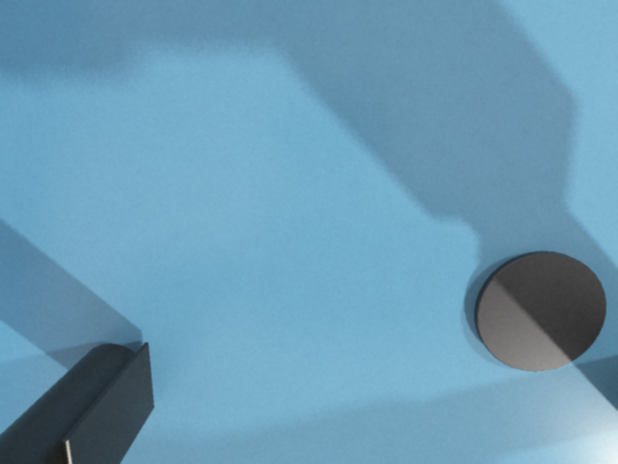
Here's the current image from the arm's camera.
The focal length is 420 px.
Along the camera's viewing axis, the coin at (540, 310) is 0.08 metres out.
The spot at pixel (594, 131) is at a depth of 0.08 metres.
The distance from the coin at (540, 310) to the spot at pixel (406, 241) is 0.03 metres.
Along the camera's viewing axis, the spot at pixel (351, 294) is 0.09 metres out.
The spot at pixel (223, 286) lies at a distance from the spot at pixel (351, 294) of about 0.03 metres.
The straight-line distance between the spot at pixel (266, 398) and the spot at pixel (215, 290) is 0.03 metres.
